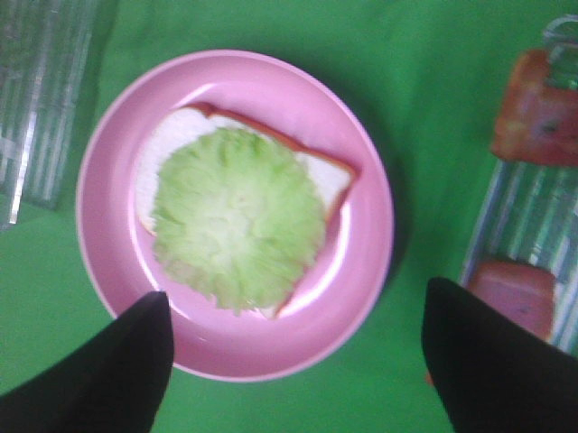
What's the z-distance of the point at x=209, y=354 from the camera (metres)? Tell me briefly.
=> Relative to the camera, the point at x=209, y=354 sits at a depth of 0.303 metres.
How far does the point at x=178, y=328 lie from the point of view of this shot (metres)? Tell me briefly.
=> The point at x=178, y=328 has a depth from the camera of 0.315 metres.
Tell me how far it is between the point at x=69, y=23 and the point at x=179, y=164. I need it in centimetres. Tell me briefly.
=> The 3D distance between the point at x=69, y=23 and the point at x=179, y=164 comes to 14.3 centimetres.
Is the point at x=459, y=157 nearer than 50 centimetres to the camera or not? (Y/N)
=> Y
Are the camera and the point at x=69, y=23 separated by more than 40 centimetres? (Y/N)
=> N
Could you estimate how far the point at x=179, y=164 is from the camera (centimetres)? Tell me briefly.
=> The camera is separated from the point at x=179, y=164 by 28.4 centimetres.
